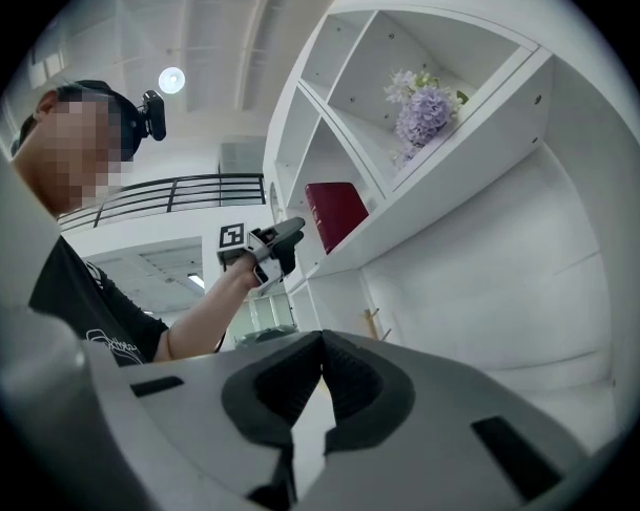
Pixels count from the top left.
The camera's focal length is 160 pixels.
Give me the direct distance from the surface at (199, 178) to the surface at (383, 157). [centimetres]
Approx. 323 centimetres.
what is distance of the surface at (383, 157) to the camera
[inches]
Approx. 10 inches.
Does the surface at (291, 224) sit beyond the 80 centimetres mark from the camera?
No.
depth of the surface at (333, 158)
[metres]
Approx. 0.47 metres.
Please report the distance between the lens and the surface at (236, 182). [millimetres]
Approx. 2570 millimetres.
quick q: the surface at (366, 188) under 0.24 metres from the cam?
No.
